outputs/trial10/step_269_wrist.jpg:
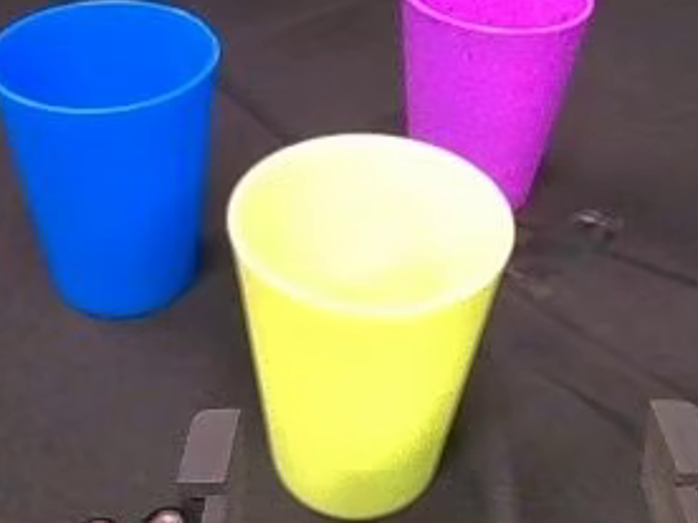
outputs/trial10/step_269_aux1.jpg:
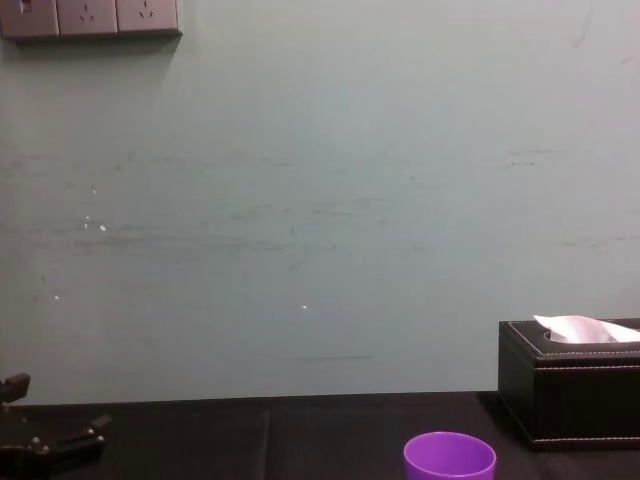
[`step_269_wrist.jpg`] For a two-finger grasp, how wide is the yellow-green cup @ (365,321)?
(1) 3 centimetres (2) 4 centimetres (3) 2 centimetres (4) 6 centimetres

4

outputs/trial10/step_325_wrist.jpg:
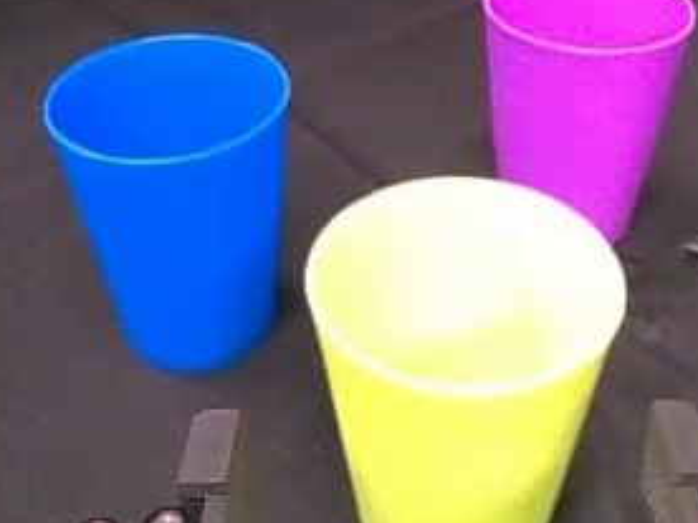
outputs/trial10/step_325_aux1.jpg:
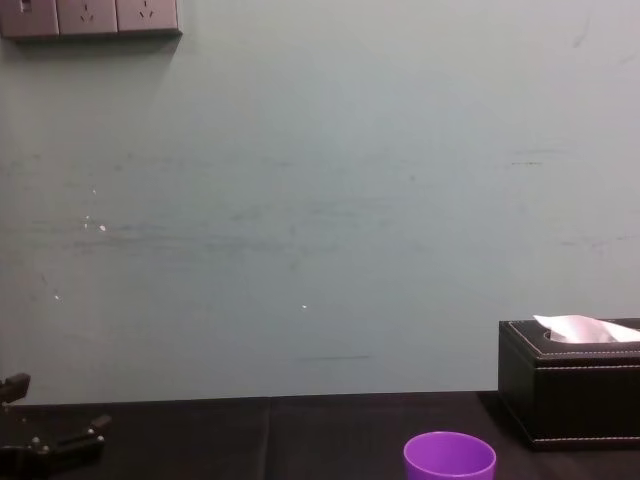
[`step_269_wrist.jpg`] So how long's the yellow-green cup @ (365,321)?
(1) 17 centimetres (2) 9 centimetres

2

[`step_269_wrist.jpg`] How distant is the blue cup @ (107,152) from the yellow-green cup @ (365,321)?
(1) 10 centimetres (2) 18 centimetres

1

